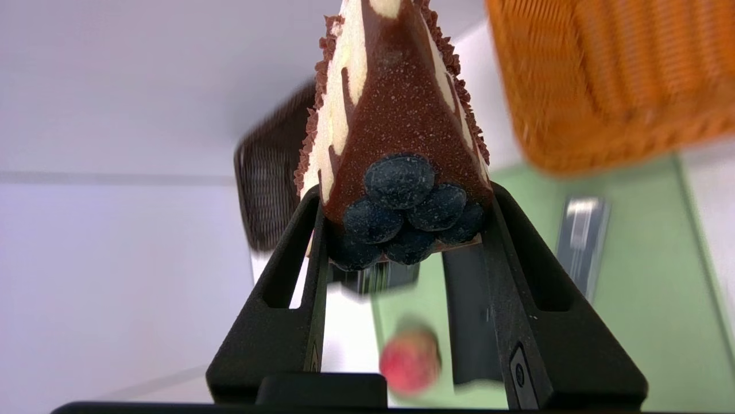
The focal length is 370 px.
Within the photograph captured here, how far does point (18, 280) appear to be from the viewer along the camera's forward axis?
2.001 ft

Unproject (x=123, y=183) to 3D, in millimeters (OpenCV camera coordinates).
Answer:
(-491, -52, 735)

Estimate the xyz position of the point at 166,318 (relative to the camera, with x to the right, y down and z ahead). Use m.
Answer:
(-0.409, 0.219, 0.741)

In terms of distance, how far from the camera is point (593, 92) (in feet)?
1.021

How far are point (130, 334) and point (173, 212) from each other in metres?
0.252

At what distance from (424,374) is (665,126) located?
1.098 feet

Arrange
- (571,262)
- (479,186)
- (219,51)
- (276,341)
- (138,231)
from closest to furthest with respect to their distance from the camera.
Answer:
(276,341), (479,186), (571,262), (219,51), (138,231)

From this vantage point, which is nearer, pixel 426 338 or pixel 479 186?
pixel 479 186

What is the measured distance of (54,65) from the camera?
0.382 metres

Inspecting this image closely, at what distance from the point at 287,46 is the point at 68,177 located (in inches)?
20.73

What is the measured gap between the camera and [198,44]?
0.382 metres

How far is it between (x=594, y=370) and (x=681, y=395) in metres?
0.312

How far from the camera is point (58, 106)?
45.3 centimetres

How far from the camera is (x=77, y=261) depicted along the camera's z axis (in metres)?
0.668

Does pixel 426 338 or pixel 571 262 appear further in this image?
pixel 426 338

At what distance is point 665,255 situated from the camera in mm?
289

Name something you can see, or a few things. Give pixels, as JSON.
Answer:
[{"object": "chocolate cake slice", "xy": [401, 126]}]

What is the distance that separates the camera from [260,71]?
0.443 meters
